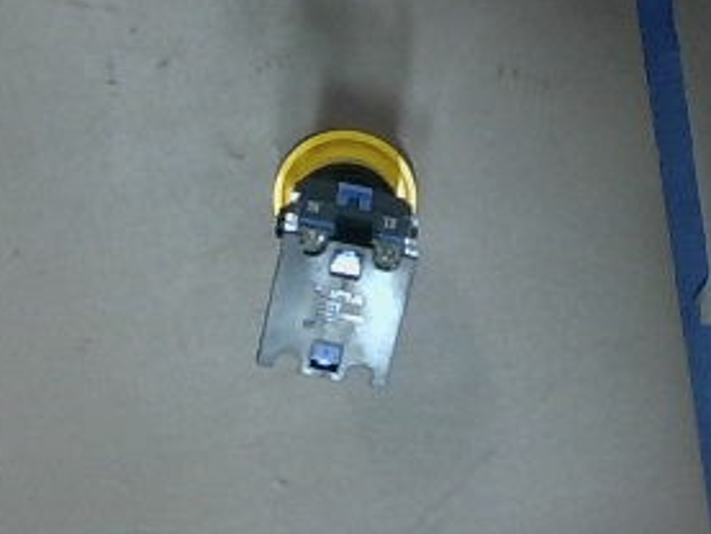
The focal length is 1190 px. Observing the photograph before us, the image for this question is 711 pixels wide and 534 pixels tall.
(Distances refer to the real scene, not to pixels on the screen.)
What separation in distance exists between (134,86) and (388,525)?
0.152 m

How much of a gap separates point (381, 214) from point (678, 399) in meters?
0.131

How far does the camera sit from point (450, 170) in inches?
12.82

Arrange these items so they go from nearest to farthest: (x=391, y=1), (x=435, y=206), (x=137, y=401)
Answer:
1. (x=391, y=1)
2. (x=435, y=206)
3. (x=137, y=401)

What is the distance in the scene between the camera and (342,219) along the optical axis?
0.263m

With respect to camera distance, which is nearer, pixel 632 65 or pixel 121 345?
pixel 632 65

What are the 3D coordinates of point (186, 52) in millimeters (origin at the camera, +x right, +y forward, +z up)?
(-45, 314, 57)

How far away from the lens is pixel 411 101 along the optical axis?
1.044ft

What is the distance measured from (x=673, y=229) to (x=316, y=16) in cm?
11.6

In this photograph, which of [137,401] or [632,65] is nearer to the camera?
[632,65]

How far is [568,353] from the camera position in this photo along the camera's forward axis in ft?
1.136

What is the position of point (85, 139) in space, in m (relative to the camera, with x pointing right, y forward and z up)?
(-0.073, 0.324, 0.034)

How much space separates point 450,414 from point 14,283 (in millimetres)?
129

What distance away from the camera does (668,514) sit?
36.6 centimetres

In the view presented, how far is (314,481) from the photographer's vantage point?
0.363 m

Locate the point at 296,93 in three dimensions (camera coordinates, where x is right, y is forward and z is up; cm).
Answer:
(-1.6, 31.8, 4.7)

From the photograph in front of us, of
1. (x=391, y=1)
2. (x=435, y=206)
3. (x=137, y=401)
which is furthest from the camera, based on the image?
(x=137, y=401)

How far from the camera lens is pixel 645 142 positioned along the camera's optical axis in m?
0.322

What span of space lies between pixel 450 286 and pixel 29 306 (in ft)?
0.388

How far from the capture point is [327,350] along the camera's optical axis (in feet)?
0.871

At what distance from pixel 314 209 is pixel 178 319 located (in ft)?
0.301

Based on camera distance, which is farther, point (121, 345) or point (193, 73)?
point (121, 345)

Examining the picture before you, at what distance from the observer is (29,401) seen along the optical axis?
0.353 m
